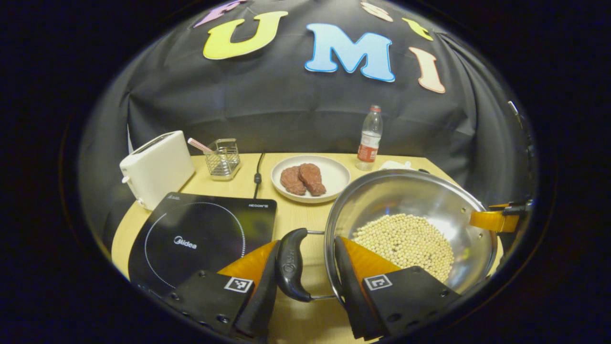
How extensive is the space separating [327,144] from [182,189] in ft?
1.78

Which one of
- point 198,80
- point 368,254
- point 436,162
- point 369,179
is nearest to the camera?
point 368,254

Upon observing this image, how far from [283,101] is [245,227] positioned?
458mm

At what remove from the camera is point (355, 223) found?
19.7 centimetres

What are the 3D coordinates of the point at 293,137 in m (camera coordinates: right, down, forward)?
(-0.045, -0.158, 0.545)

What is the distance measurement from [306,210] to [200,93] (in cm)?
58.7

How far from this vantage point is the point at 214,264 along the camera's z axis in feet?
0.47

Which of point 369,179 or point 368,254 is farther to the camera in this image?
point 369,179

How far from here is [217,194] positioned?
36.2cm

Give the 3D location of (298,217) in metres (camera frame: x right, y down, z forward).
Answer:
(-0.016, 0.100, 0.308)

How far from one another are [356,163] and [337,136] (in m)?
0.14

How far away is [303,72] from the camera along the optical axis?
0.41 meters

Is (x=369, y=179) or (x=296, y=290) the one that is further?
(x=369, y=179)

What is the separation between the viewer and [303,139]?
1.809 feet

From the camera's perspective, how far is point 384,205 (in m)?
0.22

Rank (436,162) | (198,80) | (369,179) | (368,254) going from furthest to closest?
(436,162), (198,80), (369,179), (368,254)

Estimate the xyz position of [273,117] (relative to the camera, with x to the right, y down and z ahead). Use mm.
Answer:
(-112, -232, 495)

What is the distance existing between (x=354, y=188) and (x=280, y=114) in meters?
0.43

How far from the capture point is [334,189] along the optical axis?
0.37m

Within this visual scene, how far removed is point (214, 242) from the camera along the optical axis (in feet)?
0.58

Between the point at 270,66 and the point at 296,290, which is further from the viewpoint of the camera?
the point at 270,66

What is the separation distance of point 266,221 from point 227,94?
1.634 feet

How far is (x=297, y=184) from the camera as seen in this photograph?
0.37 m
